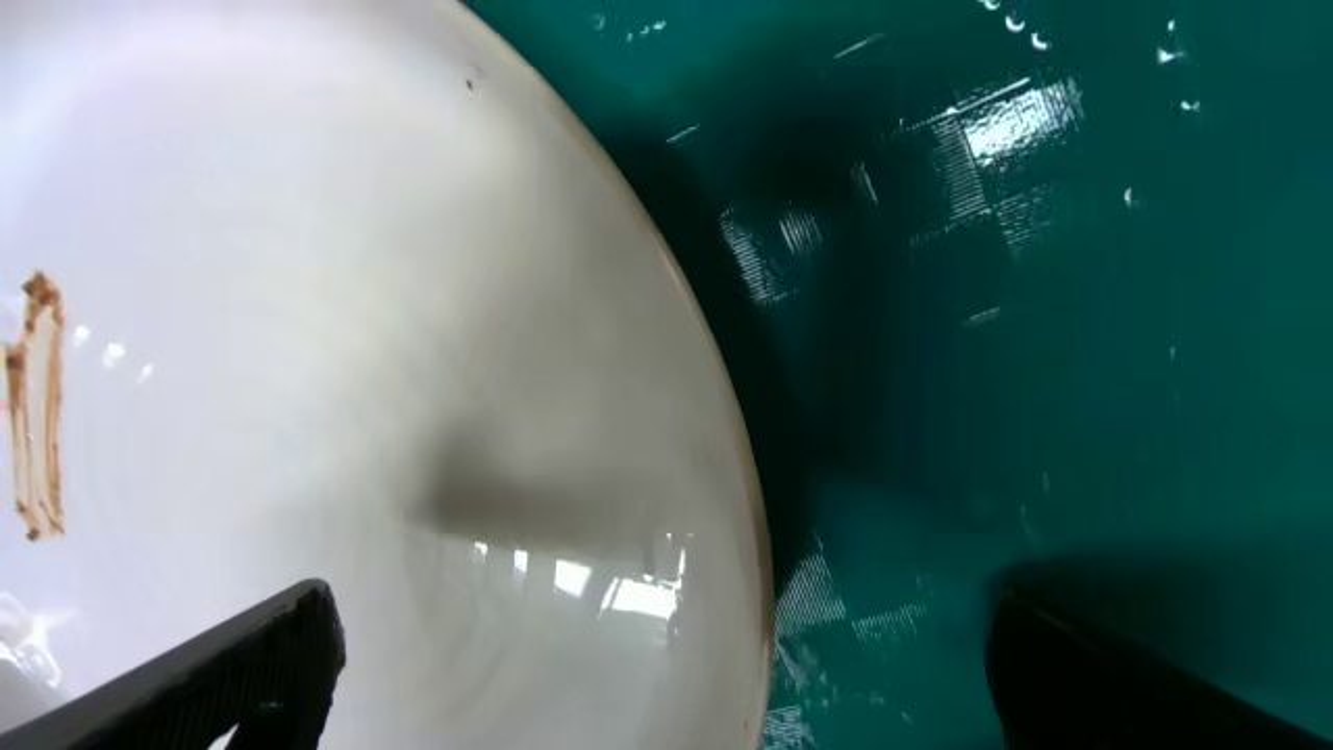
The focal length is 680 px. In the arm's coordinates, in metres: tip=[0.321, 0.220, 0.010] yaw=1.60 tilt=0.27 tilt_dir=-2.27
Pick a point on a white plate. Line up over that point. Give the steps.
White plate: pixel (400, 405)
Spot straight below the gripper: (674, 577)
Gap right in the picture ≈ -0.047 m
Gap up in the picture ≈ 0.023 m
Picture right, in the arm's axes = (cos(yaw), sin(yaw)) = (cos(1.60), sin(1.60)) = (-0.029, 1.000)
Picture up, in the arm's axes = (-sin(yaw), cos(yaw)) = (-1.000, -0.029)
Move = gap right * picture right + gap up * picture up = -0.047 * (-0.029, 1.000) + 0.023 * (-1.000, -0.029) = (-0.022, -0.048) m
Goal = tip + move = (0.321, 0.220) + (-0.022, -0.048) = (0.299, 0.172) m
Distance to move = sqrt((-0.022)^2 + (-0.048)^2) = 0.053 m
Lined up before moving (within 0.02 m)? 0.053 >= 0.02, so no
